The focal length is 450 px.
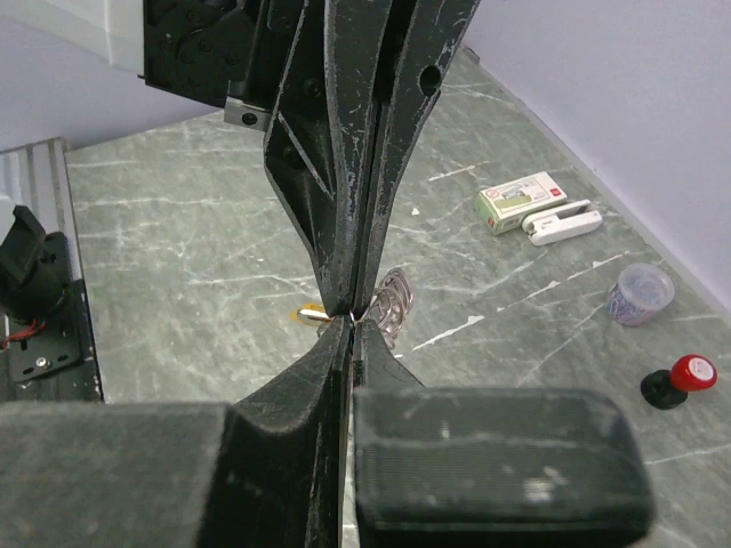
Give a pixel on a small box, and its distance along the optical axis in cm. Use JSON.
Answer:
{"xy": [520, 195], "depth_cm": 60.9}

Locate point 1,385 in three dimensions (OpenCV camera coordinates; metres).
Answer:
(-0.404, 0.124, 0.482)

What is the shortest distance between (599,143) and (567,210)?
154 millimetres

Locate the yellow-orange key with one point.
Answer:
[308,311]

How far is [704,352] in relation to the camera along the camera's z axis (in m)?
0.534

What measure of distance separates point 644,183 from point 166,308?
663 mm

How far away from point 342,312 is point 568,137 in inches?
27.60

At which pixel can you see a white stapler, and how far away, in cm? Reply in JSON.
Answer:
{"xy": [553, 222], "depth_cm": 59.8}

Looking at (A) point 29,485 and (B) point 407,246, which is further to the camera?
(B) point 407,246

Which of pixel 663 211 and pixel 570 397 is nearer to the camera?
pixel 570 397

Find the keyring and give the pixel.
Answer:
(394, 299)

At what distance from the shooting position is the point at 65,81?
0.628 meters

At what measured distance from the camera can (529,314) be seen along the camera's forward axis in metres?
0.554

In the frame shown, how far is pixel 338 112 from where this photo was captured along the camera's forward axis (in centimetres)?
13.4

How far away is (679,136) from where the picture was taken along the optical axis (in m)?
0.560

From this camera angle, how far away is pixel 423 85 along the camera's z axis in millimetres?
146

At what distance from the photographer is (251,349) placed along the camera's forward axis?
51.8cm

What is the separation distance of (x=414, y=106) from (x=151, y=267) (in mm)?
524

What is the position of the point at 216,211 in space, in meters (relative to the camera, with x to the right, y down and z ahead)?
(-0.220, -0.083, 0.626)

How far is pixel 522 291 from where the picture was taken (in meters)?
0.571

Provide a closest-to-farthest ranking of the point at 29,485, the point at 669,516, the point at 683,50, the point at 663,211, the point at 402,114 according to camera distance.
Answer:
the point at 29,485 → the point at 402,114 → the point at 669,516 → the point at 683,50 → the point at 663,211
